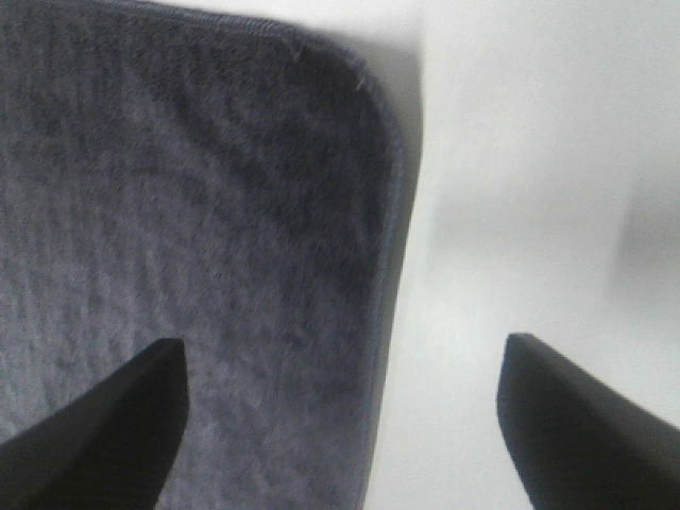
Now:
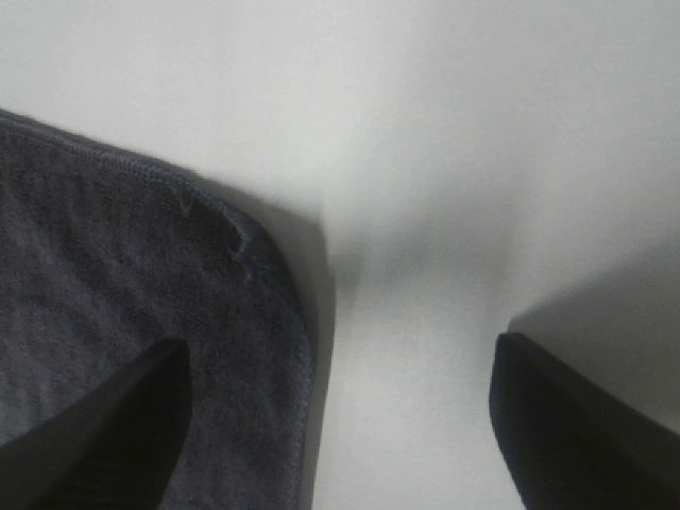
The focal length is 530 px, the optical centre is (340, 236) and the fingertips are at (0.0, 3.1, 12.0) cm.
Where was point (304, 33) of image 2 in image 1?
out of view
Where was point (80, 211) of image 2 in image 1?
[195, 78]
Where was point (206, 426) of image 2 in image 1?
[301, 262]
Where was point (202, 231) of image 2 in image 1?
[310, 73]
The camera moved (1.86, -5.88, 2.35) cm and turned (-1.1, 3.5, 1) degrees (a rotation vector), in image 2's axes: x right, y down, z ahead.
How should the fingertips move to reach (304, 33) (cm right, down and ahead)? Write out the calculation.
Match in image 1: out of view, so can't triangulate
Depth ≈ 13.4 cm
Right of the camera = (x - centre x) × depth / focal length = (304 - 340) × 13.4 / 530 = -0.9 cm
Down from the camera = (y - centre y) × depth / focal length = (33 - 236) × 13.4 / 530 = -5.1 cm
From the fingertips = (right, down, depth) - fingertips = (-0.9, -5.1, 13.4) - (0.0, 3.1, 12.0) = (-0.9, -8.2, 1.4) cm
Between the fingers? no
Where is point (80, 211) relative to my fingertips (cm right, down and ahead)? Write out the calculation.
Match in image 1: (195, 78)
Lens distortion: small
With the camera's turn undone = (195, 78) rotated by (1.1, -3.5, -1) degrees = (156, 67)
Shift in y = 67 - 211 = -144 px
Pixels from centre = 67 - 236 = -169 px
Depth = (focal length × move down - pixels from centre × move ahead) / shift = (530 × (-5.88) - (-169) × 2.35) / (-144) = (-3116.4 - (-397.15)) / (-144) = -2719.25 / (-144) = 18.9 cm
Right of the camera = (x - centre x) × depth / focal length = (80 - 340) × 18.9 / 530 = -9.3 cm
Down from the camera = (y - centre y) × depth / focal length = (211 - 236) × 18.9 / 530 = -0.9 cm
From the fingertips = (right, down, depth) - fingertips = (-9.3, -0.9, 18.9) - (0.0, 3.1, 12.0) = (-9.3, -4.0, 6.9) cm
Between the fingers? no
